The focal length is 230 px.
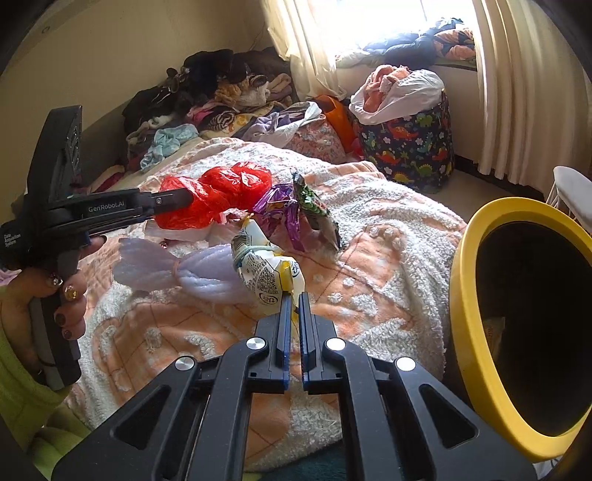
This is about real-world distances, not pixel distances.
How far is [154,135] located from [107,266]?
4.318 ft

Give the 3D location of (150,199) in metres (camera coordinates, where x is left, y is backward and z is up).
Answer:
(0.100, -0.133, 0.030)

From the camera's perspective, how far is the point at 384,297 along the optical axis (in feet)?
0.573

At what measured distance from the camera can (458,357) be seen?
0.331 ft

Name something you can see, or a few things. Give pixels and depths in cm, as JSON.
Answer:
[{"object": "red bag", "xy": [226, 189], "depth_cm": 21.0}, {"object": "green wrapper", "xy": [315, 209], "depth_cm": 18.9}, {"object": "yellow-and-white snack wrapper", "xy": [265, 272], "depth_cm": 12.9}, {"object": "yellow-rimmed bin", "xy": [463, 296], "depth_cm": 11.5}]

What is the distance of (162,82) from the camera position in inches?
59.09

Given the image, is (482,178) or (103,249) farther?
(482,178)

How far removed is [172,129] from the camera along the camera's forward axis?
1.210m

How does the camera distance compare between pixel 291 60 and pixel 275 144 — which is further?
pixel 291 60

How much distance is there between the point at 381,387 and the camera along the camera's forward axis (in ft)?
0.210

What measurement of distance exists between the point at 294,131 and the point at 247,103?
1.916 ft

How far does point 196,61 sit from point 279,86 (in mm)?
697

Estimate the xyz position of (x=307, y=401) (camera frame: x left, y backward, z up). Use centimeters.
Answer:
(-0.9, -13.4, -11.3)

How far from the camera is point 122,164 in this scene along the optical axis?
57.71 inches

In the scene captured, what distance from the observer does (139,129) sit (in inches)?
47.27

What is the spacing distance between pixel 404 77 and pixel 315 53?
0.793m

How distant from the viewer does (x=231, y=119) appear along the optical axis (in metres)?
1.435

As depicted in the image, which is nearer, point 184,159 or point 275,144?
point 184,159
